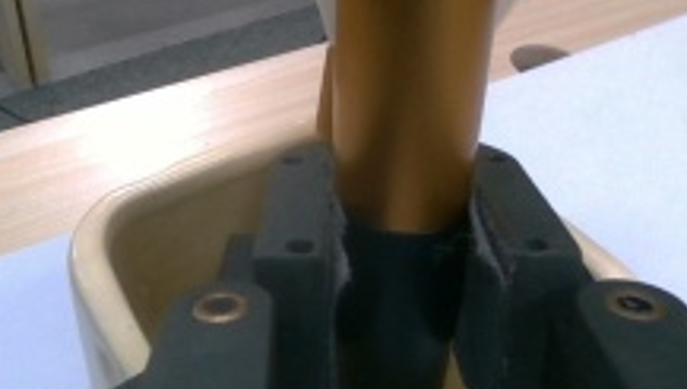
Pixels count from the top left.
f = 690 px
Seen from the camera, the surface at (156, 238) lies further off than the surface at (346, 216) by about 4.0 cm.
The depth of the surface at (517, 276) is 7.6 cm.
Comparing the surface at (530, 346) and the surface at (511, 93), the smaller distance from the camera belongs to the surface at (530, 346).
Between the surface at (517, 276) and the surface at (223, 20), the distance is 169.3 cm.
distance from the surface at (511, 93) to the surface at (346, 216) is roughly 29.2 cm
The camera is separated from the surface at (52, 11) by 139.0 cm.
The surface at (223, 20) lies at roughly 167.8 cm from the camera.
